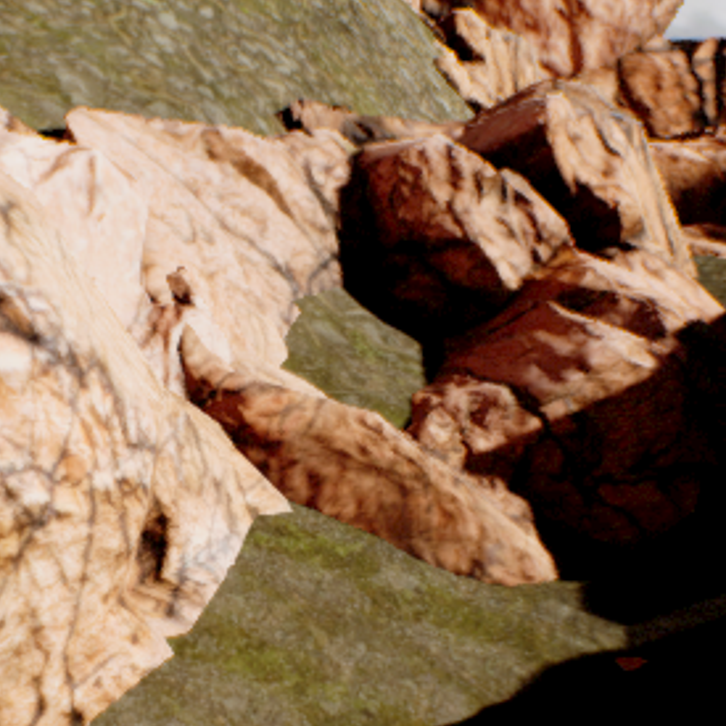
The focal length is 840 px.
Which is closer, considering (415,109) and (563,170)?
(563,170)

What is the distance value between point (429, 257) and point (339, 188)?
3524mm

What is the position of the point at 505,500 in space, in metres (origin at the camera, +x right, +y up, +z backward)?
(2.89, -2.98, -17.94)

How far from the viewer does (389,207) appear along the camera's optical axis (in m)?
25.9

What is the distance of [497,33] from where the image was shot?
5916 cm

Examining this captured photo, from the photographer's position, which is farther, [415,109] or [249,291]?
[415,109]

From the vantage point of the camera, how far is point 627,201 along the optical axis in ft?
93.4

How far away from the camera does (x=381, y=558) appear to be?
49.7 feet

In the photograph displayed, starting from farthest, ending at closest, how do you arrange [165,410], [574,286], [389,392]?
[574,286]
[389,392]
[165,410]

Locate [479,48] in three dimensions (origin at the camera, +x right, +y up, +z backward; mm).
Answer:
(6603, 18628, -57456)

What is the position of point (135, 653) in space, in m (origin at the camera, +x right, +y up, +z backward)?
(-3.14, -4.01, -10.88)

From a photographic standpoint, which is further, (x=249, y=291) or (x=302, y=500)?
(x=249, y=291)

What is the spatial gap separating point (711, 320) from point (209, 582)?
783 inches

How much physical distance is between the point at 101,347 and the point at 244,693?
206 inches

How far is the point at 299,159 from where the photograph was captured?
26190 millimetres

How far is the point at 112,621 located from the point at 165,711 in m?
1.42

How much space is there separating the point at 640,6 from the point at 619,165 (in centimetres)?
5036

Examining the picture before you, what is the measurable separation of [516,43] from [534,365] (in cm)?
4347

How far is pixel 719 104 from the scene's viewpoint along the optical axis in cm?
7095

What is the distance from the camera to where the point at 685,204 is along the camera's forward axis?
44.8 metres

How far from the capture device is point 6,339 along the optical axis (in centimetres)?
847

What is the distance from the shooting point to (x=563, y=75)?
72402 millimetres

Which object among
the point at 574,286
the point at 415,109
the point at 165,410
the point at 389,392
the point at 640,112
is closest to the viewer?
the point at 165,410
